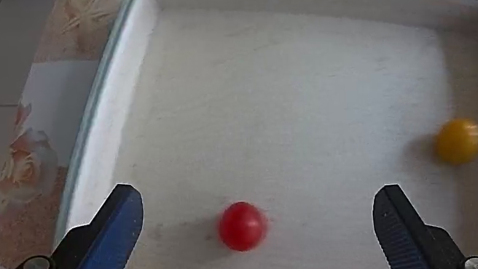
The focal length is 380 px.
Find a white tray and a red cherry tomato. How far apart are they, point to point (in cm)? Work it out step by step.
White tray: pixel (292, 92), depth ~ 18.5 cm
Red cherry tomato: pixel (241, 223), depth ~ 14.2 cm
Gap in the image plane ~ 5.6 cm
Depth gap = 18.5 - 14.2 = 4.3 cm
Total distance = sqrt(gap in the image plane**2 + depth gap**2) = sqrt(5.6**2 + 4.3**2) = 7.1 cm
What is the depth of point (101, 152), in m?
0.16
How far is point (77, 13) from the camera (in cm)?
22.3
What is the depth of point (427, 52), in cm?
19.0
